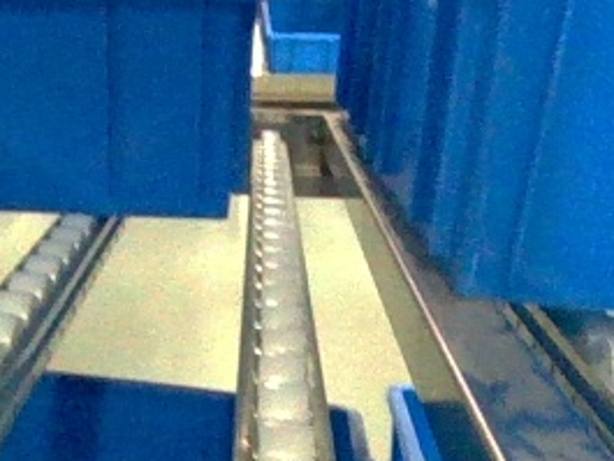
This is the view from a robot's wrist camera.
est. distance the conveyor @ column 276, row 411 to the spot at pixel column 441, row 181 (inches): 5.9
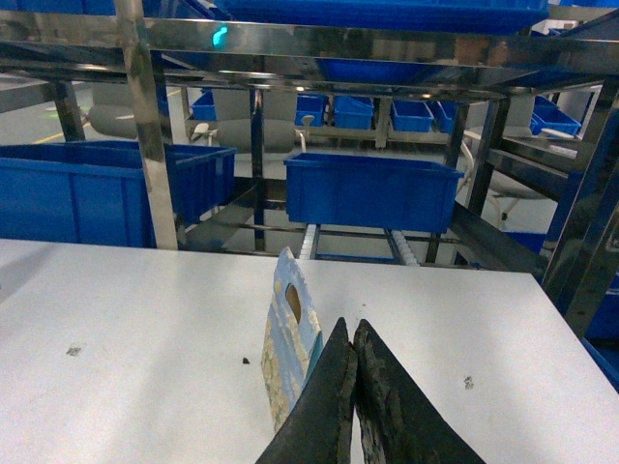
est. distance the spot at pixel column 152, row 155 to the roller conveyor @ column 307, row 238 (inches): 17.3
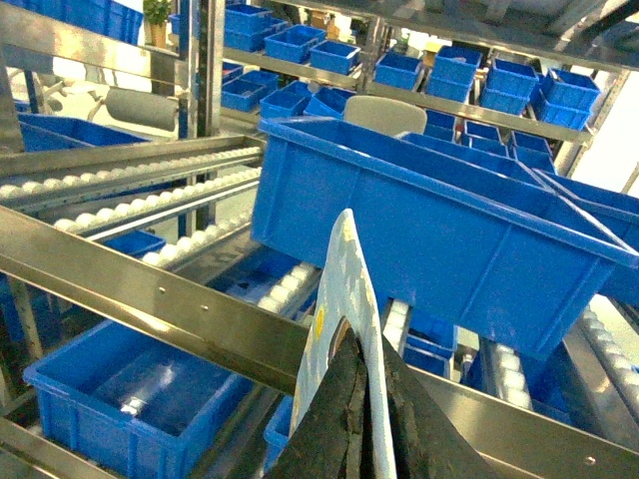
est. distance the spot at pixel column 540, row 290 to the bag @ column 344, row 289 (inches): 17.9
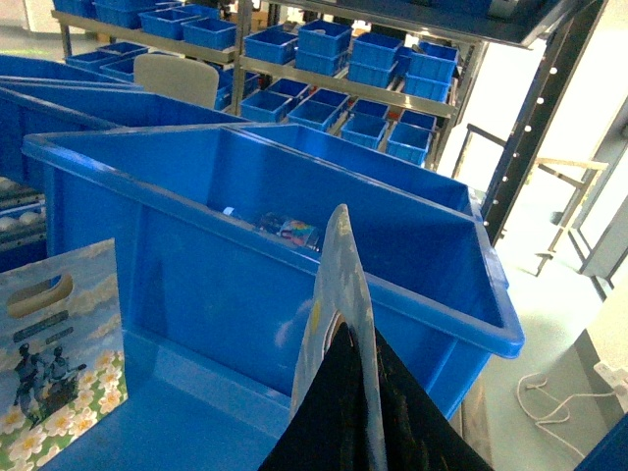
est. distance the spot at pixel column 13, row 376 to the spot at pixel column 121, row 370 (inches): 3.7
